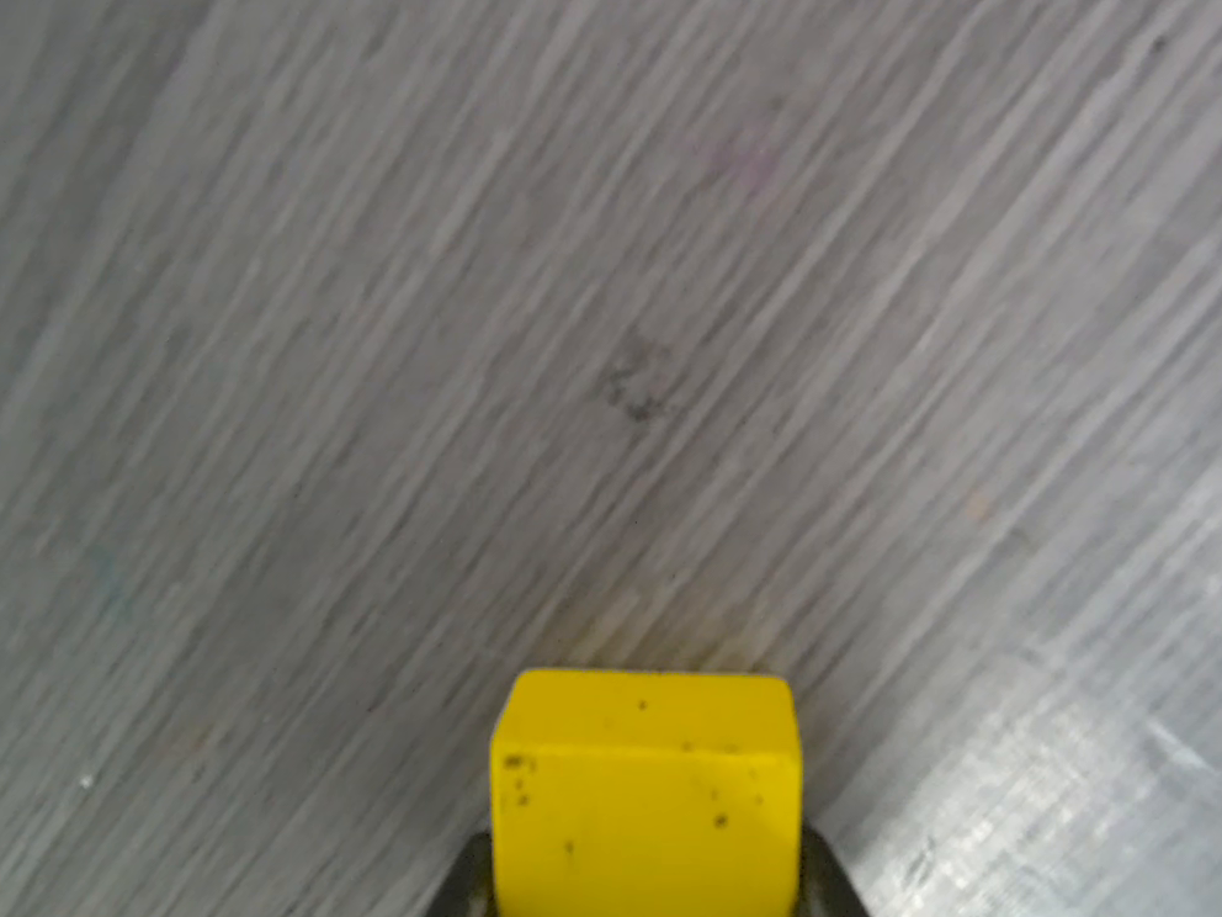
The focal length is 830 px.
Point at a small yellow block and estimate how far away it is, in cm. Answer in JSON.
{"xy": [639, 769], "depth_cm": 7.8}
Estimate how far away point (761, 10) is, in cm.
8.1
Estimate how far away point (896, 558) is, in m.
0.089
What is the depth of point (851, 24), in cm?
8.0
